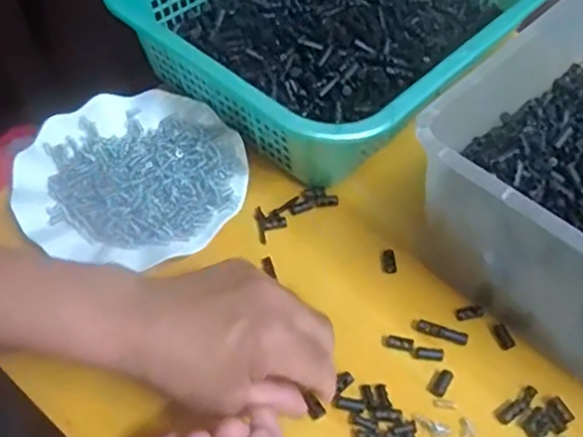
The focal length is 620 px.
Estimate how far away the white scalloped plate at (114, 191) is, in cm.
51.0
